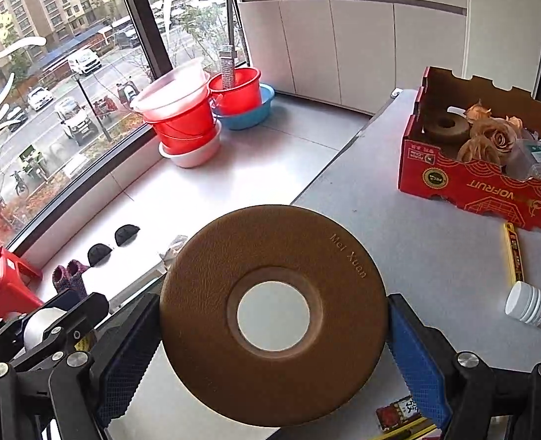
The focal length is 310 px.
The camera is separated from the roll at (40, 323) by 146mm.
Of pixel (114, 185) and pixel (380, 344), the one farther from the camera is pixel (114, 185).
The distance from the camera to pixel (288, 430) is 233mm.
